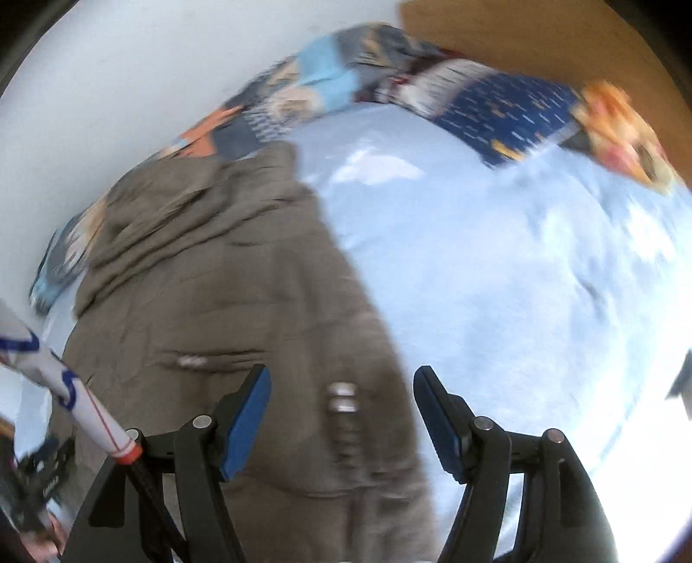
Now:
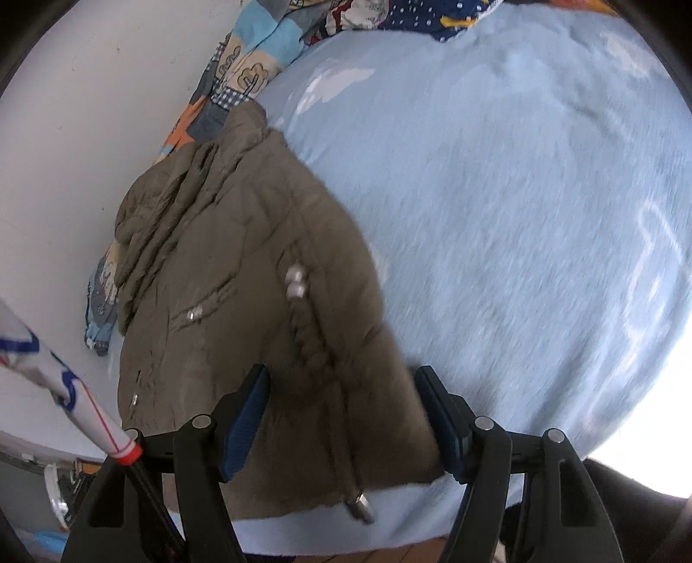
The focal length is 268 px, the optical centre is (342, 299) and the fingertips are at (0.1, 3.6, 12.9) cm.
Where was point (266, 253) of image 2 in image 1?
[305, 344]
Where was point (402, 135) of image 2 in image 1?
[440, 265]
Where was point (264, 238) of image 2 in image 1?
[304, 327]
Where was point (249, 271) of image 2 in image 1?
[282, 356]
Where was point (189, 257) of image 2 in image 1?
[190, 289]
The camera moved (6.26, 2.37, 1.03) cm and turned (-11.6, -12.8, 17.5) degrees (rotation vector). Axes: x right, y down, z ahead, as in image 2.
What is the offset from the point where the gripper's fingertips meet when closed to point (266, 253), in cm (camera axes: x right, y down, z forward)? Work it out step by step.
Match in image 1: (305, 344)
Lens distortion: small
Corrected for the turn = (305, 344) rotated by (11.6, 12.8, -17.5) degrees = (371, 290)
Disparity in x = 371 − 266 = 105 px
Pixels from centre = 371 − 342 = 29 px
Depth = (focal length × move right − pixels from centre × move ahead) ÷ disparity = (268 × 6.26 − 29 × 1.03) ÷ 105 = (1677.68 − 29.87) ÷ 105 = 1647.81 ÷ 105 = 15.7 cm
Right of the camera ≈ -4.6 cm
Down from the camera ≈ -2.8 cm
From the fingertips = (right, down, depth) − fingertips = (-4.6, -2.8, 15.7) − (0.1, 3.6, 12.9) = (-4.7, -6.4, 2.8) cm
If I closed now, would that point be between the fingertips? no
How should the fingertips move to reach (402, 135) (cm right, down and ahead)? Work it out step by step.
Match in image 1: (440, 265)
Lens distortion: large, but it mostly cancels out here
Corrected for the turn = (440, 265) rotated by (11.6, 12.8, -17.5) degrees = (496, 157)
Disparity in x = 496 − 402 = 94 px
Pixels from centre = 496 − 342 = 154 px
Depth = (focal length × move right − pixels from centre × move ahead) ÷ disparity = (268 × 6.26 − 154 × 1.03) ÷ 94 = (1677.68 − 158.62) ÷ 94 = 1519.06 ÷ 94 = 16.2 cm
Right of the camera ≈ 4.3 cm
Down from the camera ≈ -11.7 cm
From the fingertips = (right, down, depth) − fingertips = (4.3, -11.7, 16.2) − (0.1, 3.6, 12.9) = (4.2, -15.3, 3.3) cm
If I closed now, would that point be between the fingertips? no
